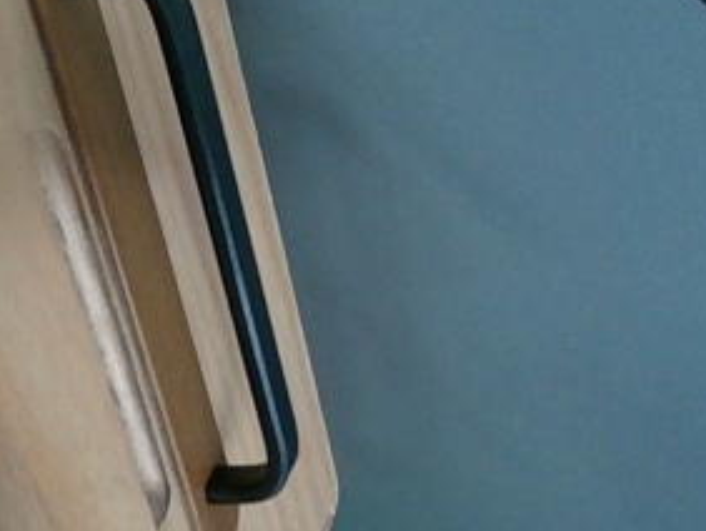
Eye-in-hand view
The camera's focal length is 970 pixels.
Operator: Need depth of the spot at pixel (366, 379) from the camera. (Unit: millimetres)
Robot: 434 millimetres
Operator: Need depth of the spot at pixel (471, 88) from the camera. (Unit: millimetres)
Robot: 371 millimetres
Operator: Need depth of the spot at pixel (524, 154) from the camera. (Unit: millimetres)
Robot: 376 millimetres
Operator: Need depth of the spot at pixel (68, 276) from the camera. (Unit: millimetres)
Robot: 236 millimetres
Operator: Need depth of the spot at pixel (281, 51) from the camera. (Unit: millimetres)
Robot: 380 millimetres
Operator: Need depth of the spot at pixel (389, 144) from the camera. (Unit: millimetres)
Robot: 386 millimetres
